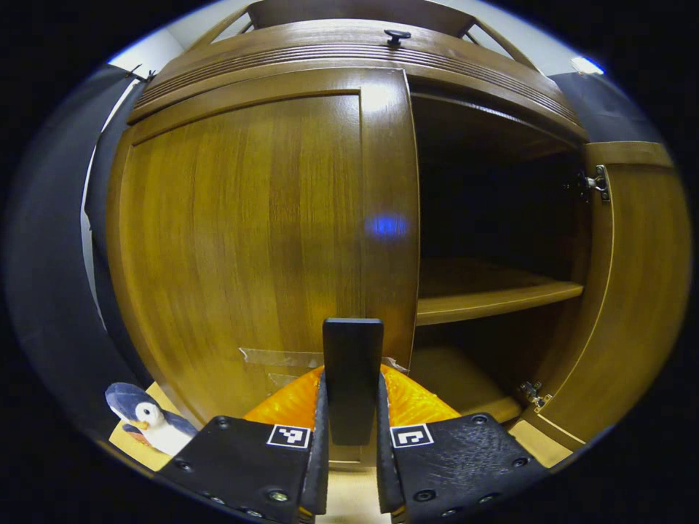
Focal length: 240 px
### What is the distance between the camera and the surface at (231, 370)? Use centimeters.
approx. 16.6 cm

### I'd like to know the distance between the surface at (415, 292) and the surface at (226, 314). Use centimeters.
approx. 13.6 cm

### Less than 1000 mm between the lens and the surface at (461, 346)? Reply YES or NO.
YES

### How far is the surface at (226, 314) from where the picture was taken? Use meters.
approx. 0.154 m

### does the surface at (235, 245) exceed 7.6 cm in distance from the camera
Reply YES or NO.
YES

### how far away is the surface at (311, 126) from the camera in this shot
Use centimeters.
approx. 12.8 cm

